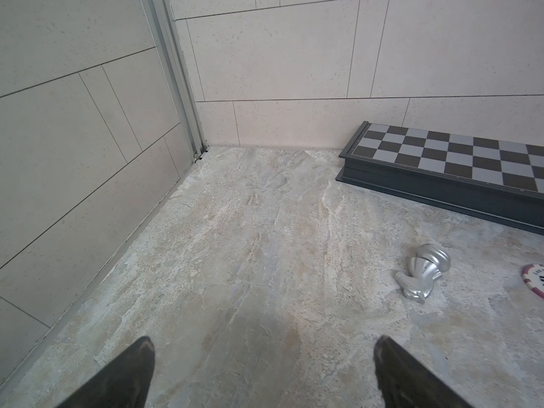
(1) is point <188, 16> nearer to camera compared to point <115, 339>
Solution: nope
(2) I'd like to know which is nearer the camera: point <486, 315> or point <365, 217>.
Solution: point <486, 315>
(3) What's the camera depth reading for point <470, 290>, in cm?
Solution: 21.7
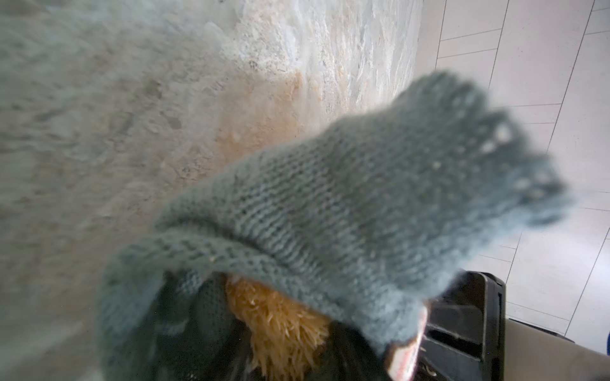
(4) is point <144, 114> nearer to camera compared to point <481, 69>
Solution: yep
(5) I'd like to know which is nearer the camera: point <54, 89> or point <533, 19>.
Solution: point <54, 89>
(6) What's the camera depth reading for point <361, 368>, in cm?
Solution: 6.2
